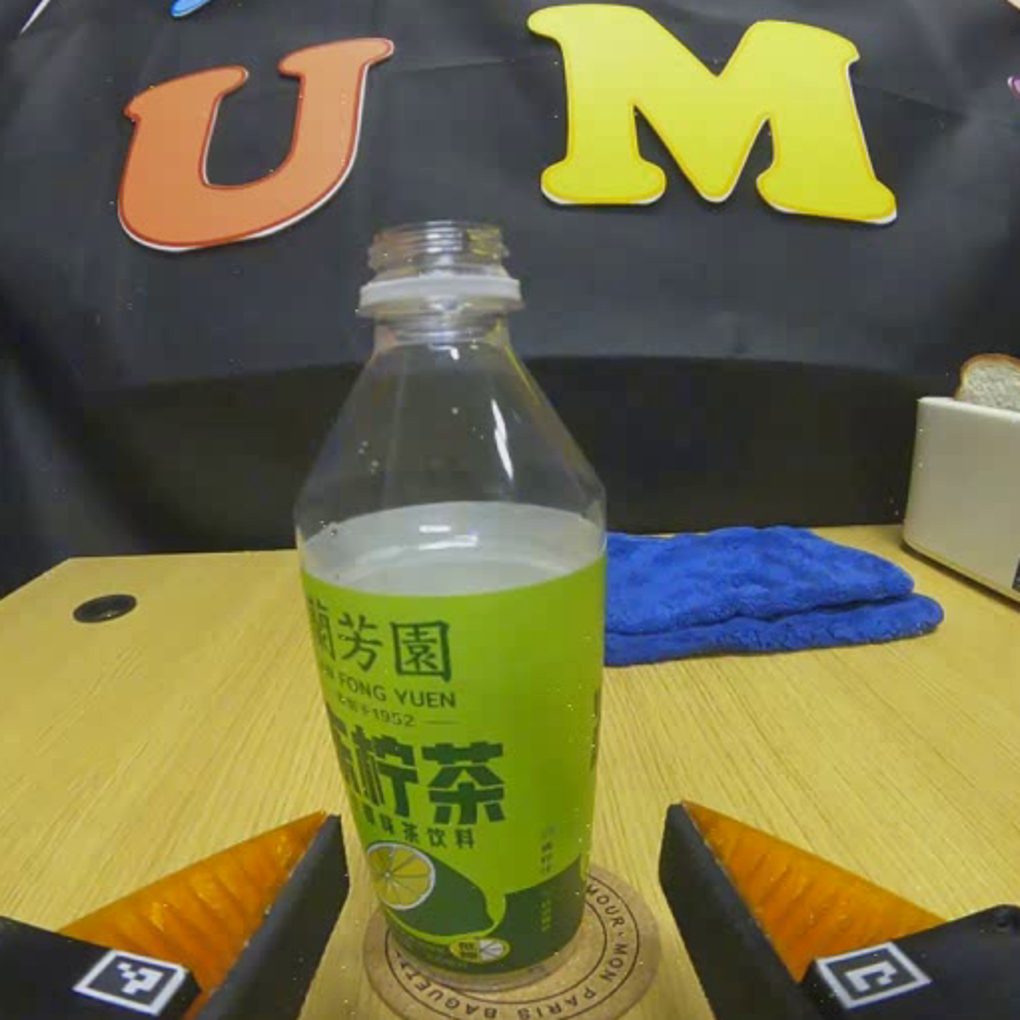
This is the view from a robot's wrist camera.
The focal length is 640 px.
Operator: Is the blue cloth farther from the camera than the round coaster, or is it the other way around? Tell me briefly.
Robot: That's the blue cloth.
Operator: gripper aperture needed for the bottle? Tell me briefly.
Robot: About 5 centimetres.
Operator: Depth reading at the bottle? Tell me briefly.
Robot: Approximately 10 centimetres.
